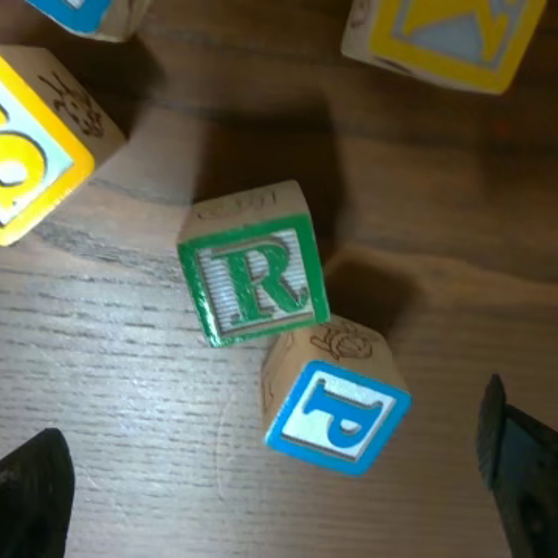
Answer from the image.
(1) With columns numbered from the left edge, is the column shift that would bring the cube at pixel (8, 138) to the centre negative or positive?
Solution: Positive
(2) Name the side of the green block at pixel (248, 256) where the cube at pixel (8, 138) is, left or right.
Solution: Left
